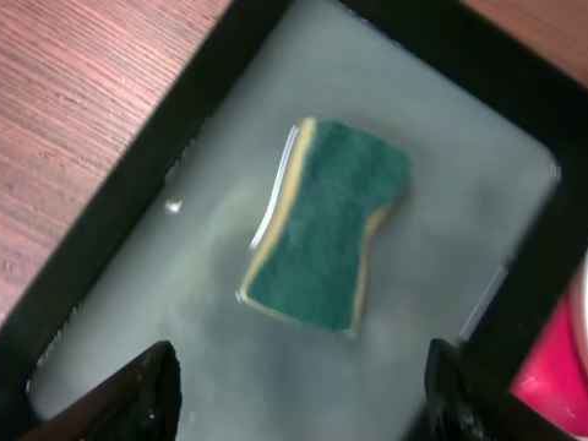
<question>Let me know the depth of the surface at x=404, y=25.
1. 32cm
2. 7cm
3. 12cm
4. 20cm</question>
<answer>4.</answer>
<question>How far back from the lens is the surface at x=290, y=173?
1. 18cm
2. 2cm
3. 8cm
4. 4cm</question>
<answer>1.</answer>
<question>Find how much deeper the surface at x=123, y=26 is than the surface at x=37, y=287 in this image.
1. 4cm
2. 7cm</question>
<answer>1.</answer>
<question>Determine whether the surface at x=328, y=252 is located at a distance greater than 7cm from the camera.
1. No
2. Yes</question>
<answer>2.</answer>
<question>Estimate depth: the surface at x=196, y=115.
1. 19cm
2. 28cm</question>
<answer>1.</answer>
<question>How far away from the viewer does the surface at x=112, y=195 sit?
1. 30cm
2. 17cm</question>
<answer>2.</answer>
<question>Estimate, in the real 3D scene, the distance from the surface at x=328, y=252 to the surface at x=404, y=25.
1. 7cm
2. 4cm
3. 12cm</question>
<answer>3.</answer>
